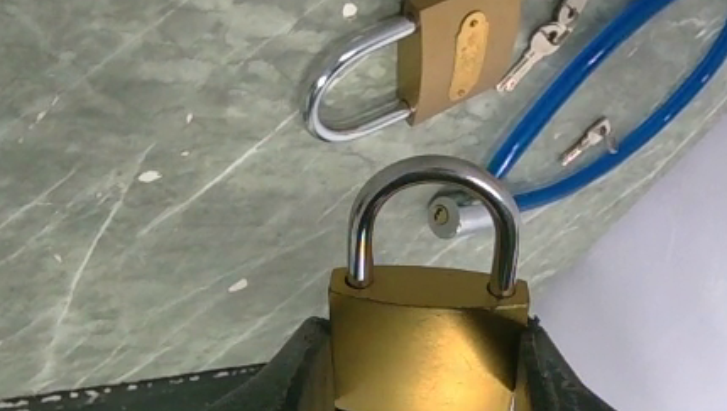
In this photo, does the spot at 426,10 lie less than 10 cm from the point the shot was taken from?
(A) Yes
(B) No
(B)
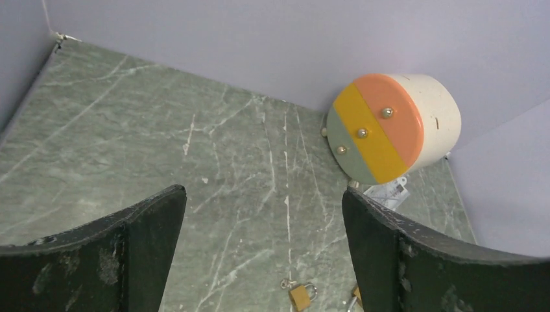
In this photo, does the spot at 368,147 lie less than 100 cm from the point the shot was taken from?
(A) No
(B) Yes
(B)
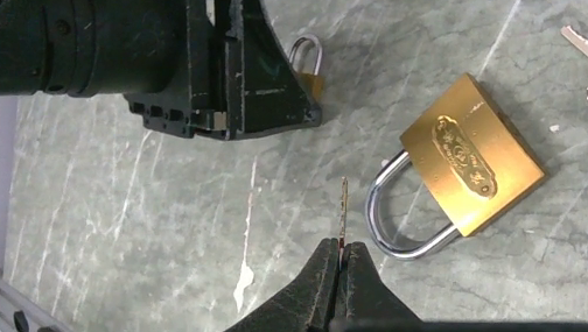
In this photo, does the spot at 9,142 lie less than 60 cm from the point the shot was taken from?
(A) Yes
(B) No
(B)
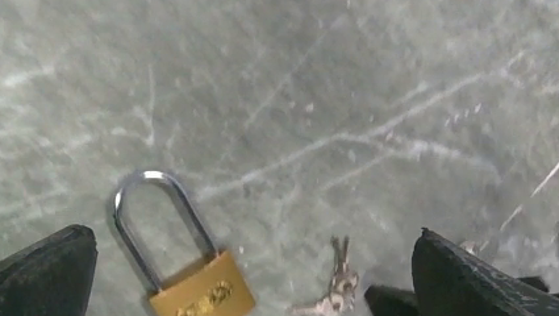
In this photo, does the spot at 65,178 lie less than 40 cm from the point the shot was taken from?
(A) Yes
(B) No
(A)
